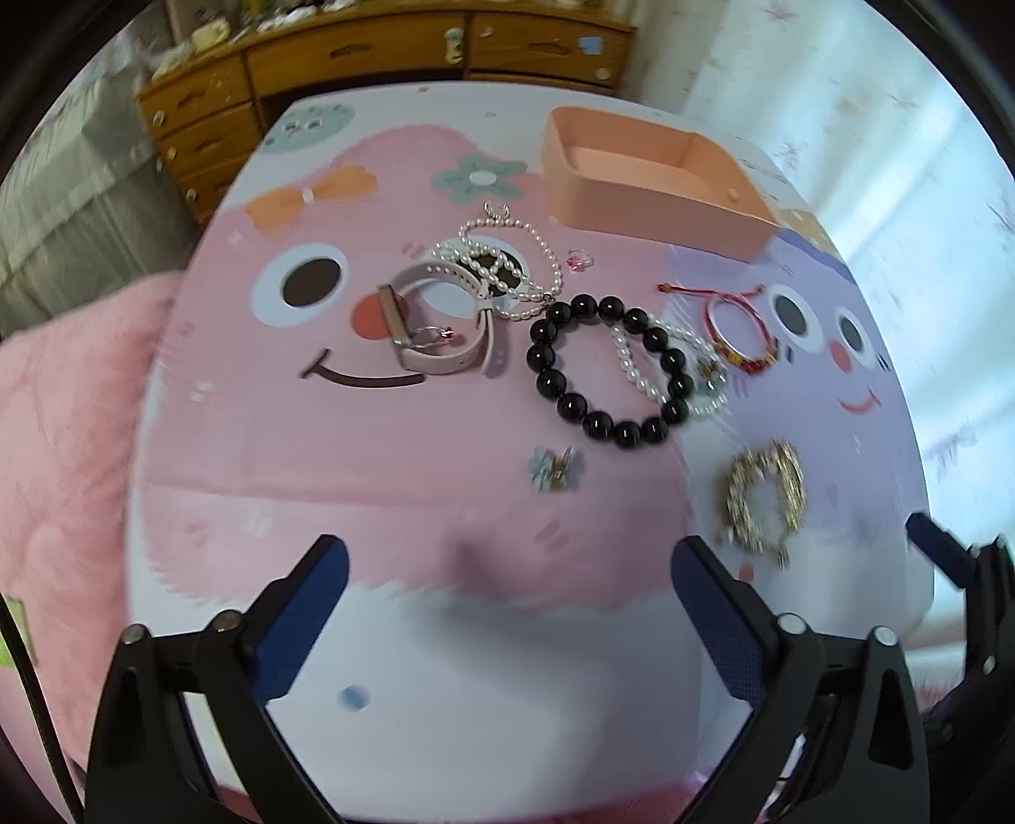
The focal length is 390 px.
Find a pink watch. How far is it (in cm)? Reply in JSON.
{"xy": [438, 327], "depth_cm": 20.5}
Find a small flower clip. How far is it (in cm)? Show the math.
Position in the image: (556, 469)
Edges: (529, 469), (583, 469)
Size in pixels = 583 − 529 = 54 px
Physical size ≈ 2.7 cm
Depth = focal length × physical size / size in pixels = 390 × 2.7 / 54 = 19.5 cm
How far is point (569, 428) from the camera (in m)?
0.195
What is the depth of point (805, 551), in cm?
18.5
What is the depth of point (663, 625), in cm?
16.6
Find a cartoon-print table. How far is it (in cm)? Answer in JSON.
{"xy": [394, 444], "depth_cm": 18.3}
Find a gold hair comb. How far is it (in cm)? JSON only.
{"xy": [765, 492], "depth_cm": 19.5}
